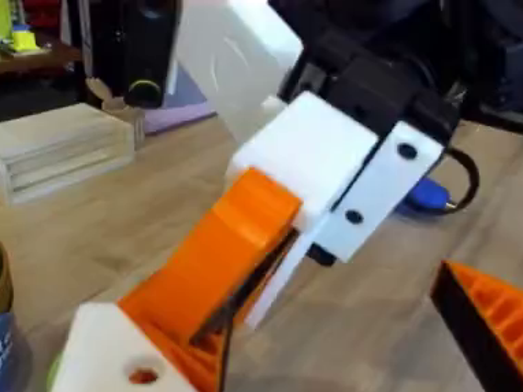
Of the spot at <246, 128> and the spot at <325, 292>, the spot at <246, 128> is higher.
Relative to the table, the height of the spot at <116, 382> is 22.5 cm.
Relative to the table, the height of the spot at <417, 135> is 22.9 cm.
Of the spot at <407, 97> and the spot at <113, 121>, the spot at <407, 97> is higher.
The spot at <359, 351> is 0.0 cm above the table.
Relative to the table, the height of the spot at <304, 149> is 22.9 cm.
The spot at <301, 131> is 23.1 cm above the table.
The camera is 29.3 cm above the table.
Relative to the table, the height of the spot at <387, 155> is 21.9 cm.
